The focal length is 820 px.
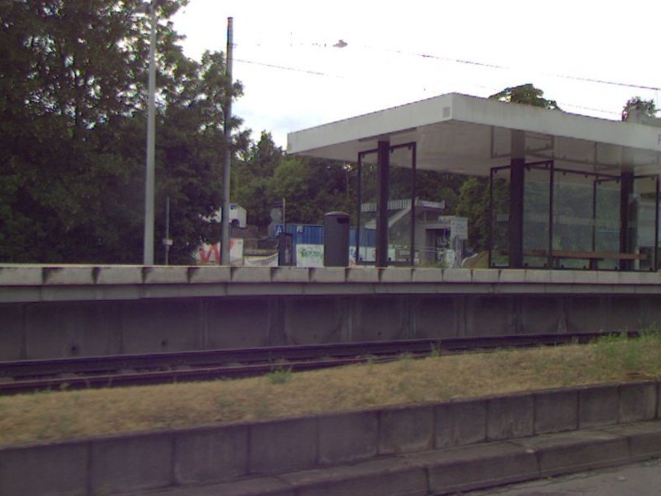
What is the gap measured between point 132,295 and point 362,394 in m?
5.33

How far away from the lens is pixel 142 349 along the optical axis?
885 centimetres

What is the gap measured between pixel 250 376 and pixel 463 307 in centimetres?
772

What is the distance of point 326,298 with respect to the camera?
12094mm

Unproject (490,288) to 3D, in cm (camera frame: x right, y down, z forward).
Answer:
(267, 67, 1408)

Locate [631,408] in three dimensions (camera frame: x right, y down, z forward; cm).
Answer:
(252, 130, 712)

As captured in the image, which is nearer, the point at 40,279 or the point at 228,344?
the point at 40,279

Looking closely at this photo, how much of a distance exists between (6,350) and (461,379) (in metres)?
5.61

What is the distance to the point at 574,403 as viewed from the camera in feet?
22.0

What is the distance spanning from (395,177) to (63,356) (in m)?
68.5

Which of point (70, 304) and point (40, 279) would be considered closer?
point (40, 279)

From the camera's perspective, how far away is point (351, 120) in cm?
1525

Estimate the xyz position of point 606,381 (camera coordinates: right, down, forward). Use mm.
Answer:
(2237, 1048, 6885)

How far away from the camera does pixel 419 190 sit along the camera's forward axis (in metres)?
74.2

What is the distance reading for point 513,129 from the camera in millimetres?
14580

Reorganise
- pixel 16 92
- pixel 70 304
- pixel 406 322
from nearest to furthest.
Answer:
pixel 70 304 → pixel 406 322 → pixel 16 92

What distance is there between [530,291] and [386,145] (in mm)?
3619

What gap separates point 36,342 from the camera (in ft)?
31.5

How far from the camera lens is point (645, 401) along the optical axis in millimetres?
7253

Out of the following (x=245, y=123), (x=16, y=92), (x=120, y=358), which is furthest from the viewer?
(x=245, y=123)

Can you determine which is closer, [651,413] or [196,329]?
[651,413]

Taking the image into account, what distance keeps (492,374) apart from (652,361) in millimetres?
1830

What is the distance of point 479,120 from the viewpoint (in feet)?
45.2
